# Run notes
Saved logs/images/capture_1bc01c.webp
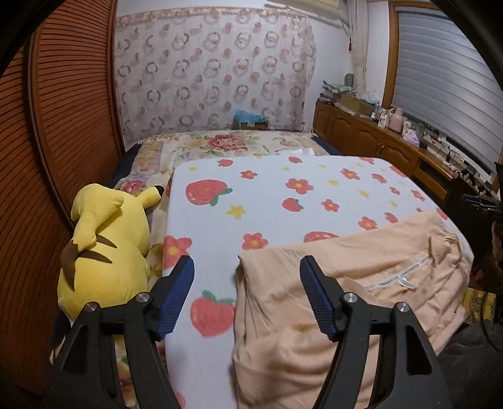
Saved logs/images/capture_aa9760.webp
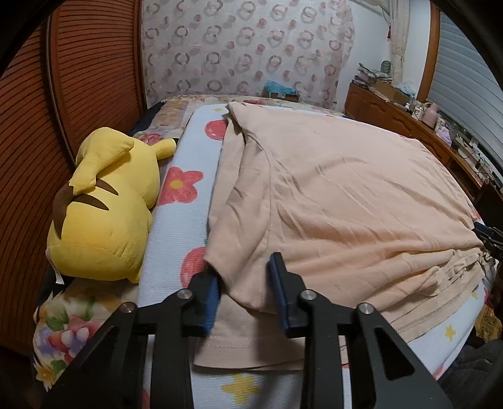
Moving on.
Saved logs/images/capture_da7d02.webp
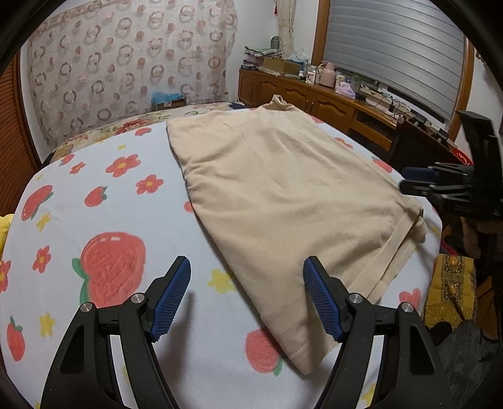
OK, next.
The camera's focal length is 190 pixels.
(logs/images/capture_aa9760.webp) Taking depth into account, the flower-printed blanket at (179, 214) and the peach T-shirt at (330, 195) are 12.9 centimetres apart.
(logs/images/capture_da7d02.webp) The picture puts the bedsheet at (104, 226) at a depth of 15.5 centimetres.
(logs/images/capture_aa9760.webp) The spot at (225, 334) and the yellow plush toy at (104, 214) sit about 30.1 centimetres from each other.
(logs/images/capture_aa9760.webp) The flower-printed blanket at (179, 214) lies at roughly 15.3 centimetres from the camera.
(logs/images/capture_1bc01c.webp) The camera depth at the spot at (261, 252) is 22.2 centimetres.
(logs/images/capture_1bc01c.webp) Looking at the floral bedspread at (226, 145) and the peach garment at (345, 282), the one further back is the floral bedspread.
